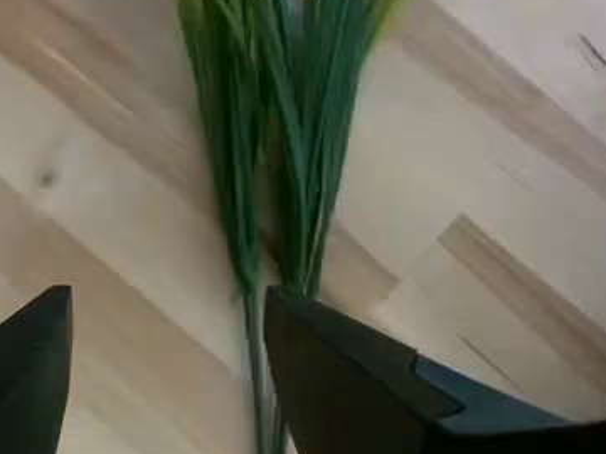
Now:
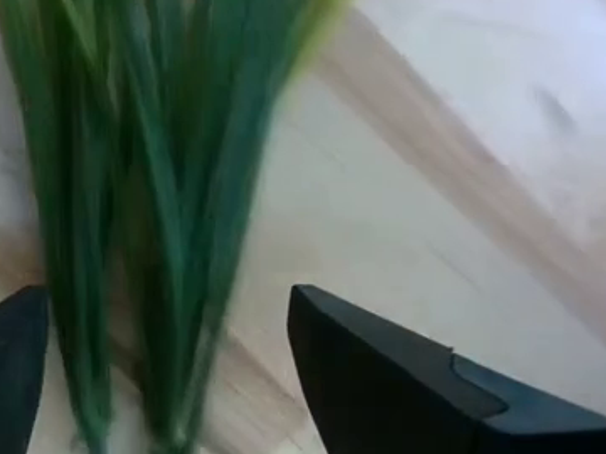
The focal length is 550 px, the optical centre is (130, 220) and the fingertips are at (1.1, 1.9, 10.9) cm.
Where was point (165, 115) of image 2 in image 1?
[290, 74]
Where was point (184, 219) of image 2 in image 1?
[307, 143]
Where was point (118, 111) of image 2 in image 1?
[258, 73]
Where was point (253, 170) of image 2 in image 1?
[349, 107]
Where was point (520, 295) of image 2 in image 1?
[568, 195]
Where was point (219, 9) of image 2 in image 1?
[322, 2]
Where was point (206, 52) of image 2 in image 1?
[314, 34]
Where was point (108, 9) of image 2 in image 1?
[250, 9]
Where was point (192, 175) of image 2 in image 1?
[311, 114]
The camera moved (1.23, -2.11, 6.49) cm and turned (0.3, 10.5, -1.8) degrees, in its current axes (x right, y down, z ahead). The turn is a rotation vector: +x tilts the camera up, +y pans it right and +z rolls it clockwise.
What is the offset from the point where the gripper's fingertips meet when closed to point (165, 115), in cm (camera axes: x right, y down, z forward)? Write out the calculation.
Match in image 1: (290, 74)
Lens distortion: small
Without the rotation = (290, 74) rotated by (-0.3, -10.5, 1.8) degrees = (189, 86)
Disparity in y = 86 - 115 = -29 px
Pixels from centre = 86 - 220 = -134 px
Depth = (focal length · move down - pixels from centre · move ahead) / disparity = (550 · (-2.11) - (-134) · 6.49) / (-29) = (-1160.5 - (-869.66)) / (-29) = -290.84 / (-29) = 10.0 cm
Right of the camera = (x - centre x) · depth / focal length = (165 - 130) · 10.0 / 550 = 0.6 cm
Down from the camera = (y - centre y) · depth / focal length = (115 - 220) · 10.0 / 550 = -1.9 cm
Offset = (right, down, depth) - fingertips = (0.6, -1.9, 10.0) - (1.1, 1.9, 10.9) = (-0.5, -3.8, -0.9) cm
Between the fingers? no
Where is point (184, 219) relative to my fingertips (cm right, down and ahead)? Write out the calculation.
Match in image 1: (307, 143)
Lens distortion: small
Without the rotation = (307, 143) rotated by (-0.3, -10.5, 1.8) degrees = (203, 153)
Disparity in y = 153 - 219 = -66 px
Pixels from centre = 153 - 220 = -67 px
Depth = (focal length · move down - pixels from centre · move ahead) / disparity = (550 · (-2.11) - (-67) · 6.49) / (-66) = (-1160.5 - (-434.83)) / (-66) = -725.67 / (-66) = 11.0 cm
Right of the camera = (x - centre x) · depth / focal length = (184 - 130) · 11.0 / 550 = 1.1 cm
Down from the camera = (y - centre y) · depth / focal length = (219 - 220) · 11.0 / 550 = 0.0 cm
Offset = (right, down, depth) - fingertips = (1.1, 0.0, 11.0) - (1.1, 1.9, 10.9) = (0.0, -1.9, 0.1) cm
Between the fingers? maybe
